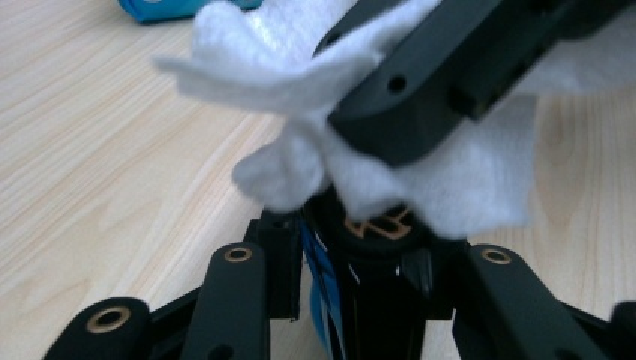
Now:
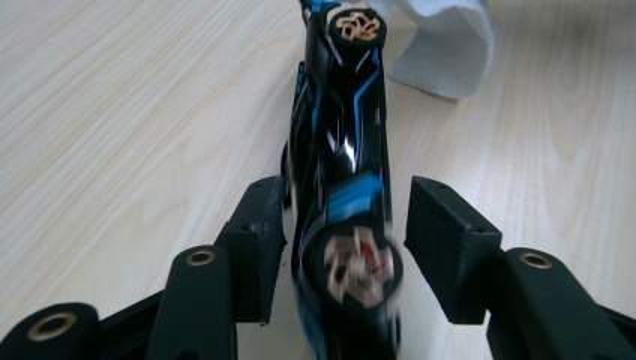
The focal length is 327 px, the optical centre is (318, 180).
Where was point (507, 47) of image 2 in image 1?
hidden
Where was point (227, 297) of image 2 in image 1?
on the gripper
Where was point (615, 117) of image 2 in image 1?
[608, 179]
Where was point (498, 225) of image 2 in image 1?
hidden
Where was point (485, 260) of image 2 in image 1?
on the gripper
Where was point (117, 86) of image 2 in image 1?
[45, 139]
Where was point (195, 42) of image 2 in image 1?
[144, 95]
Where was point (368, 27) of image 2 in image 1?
moved
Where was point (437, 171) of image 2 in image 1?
hidden
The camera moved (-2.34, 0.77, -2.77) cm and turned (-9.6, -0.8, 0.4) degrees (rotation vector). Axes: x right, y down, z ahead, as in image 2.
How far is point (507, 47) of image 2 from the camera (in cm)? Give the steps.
In image 1: hidden, so can't triangulate
Estimated depth ≈ 20.5 cm
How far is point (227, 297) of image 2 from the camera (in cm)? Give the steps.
In image 1: it moves with the camera, so can't triangulate
Estimated depth ≈ 5.6 cm
